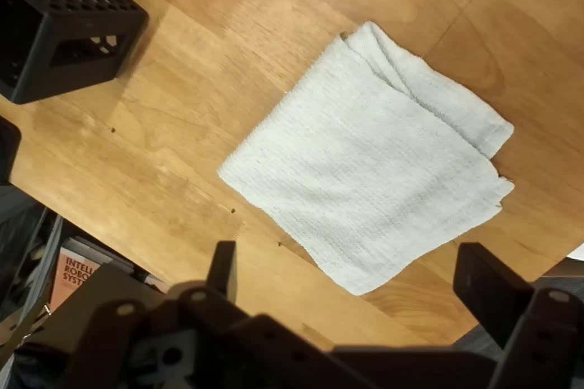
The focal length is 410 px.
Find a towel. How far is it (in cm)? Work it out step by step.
Position in the image: (369, 169)
Edge pixels: (305, 248), (455, 82)
Size in the image = √((455 − 305)² + (248 − 82)²) = 224 px
Real size ≈ 22.4 cm
Depth = focal length × real size / size in the image = 410 × 22.4 / 224 = 41.0 cm
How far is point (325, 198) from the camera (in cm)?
43.2
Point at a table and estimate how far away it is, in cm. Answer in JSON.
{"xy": [173, 136], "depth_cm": 44.0}
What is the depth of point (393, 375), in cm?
8.7
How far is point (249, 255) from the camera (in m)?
0.48
